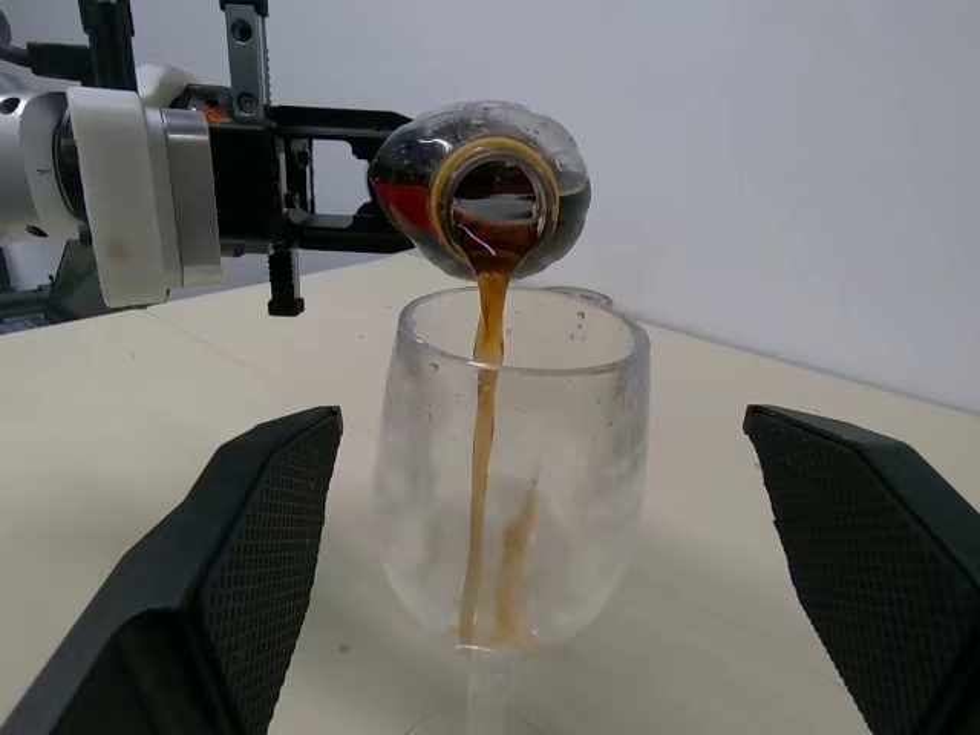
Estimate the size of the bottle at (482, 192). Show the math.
True span ≈ 4.9 cm
Edge pixels: (403, 232), (577, 145)
Span in the image = √((577 − 403)² + (232 − 145)²) = 195 px
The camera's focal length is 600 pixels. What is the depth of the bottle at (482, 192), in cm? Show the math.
Depth = focal length × true span ÷ span in the image = 600 × 4.9 ÷ 195 = 15.1 cm
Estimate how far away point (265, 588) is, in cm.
7.0
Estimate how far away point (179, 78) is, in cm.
17.6
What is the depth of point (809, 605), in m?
0.083
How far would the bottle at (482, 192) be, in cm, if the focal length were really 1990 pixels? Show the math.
Depth = focal length × true span ÷ span in the image = 1990 × 4.9 ÷ 195 = 50.0 cm
